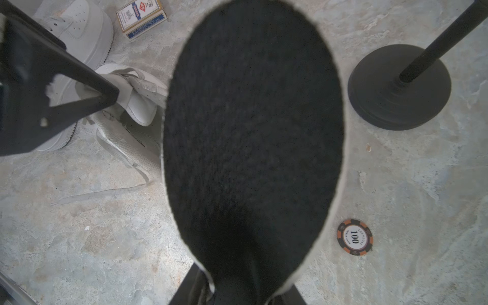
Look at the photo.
Q: Which is nearer to bumping into the bottom border of the picture: the poker chip at [354, 236] or the shoe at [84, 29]?
A: the poker chip
Q: If a person has spotted the poker chip at [354, 236], is looking leftward in the picture the right advice for finding the shoe?
A: yes
Q: If you traced a finger across the picture starting from its right side, would it hit the shoe after the poker chip at [354, 236]?
A: yes
